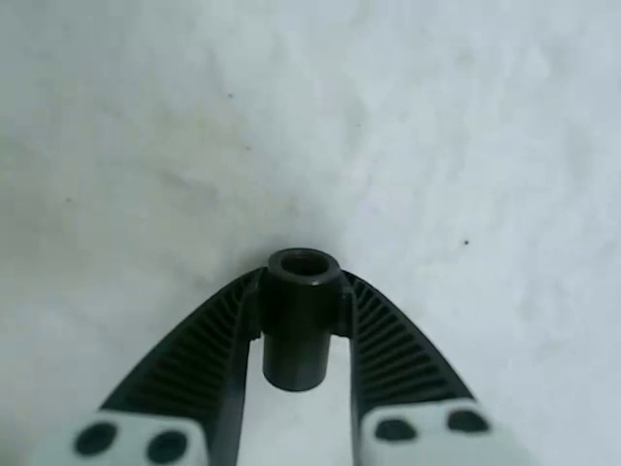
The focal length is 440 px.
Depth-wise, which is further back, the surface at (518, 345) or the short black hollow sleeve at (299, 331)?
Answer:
surface at (518, 345)
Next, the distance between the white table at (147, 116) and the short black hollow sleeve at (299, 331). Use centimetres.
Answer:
7.0
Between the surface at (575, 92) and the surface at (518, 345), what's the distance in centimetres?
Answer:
8.0
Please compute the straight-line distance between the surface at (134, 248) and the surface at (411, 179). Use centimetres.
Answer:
8.3
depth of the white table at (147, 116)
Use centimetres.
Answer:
11.6
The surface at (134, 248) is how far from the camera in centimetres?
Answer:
12.6
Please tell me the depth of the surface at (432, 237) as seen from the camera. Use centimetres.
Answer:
13.3
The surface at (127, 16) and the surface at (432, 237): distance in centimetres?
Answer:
10.2
